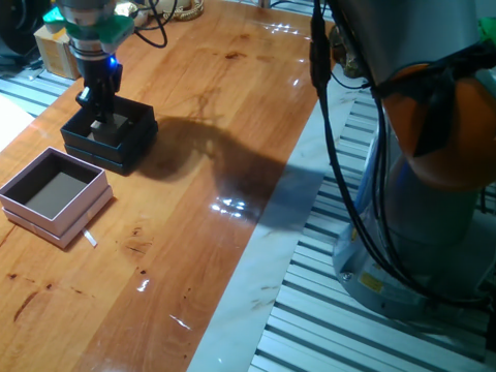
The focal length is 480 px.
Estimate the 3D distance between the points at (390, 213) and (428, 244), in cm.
6.4
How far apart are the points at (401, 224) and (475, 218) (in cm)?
9.6
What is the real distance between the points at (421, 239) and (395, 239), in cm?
3.5
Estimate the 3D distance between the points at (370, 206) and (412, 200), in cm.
6.4
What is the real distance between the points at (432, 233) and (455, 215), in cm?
3.8
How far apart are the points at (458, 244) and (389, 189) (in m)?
0.12
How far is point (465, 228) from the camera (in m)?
0.65
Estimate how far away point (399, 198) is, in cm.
67.4
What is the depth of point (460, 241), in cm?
65.2
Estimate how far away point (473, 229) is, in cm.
65.3
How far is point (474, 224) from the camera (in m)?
0.65
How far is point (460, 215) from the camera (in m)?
0.65
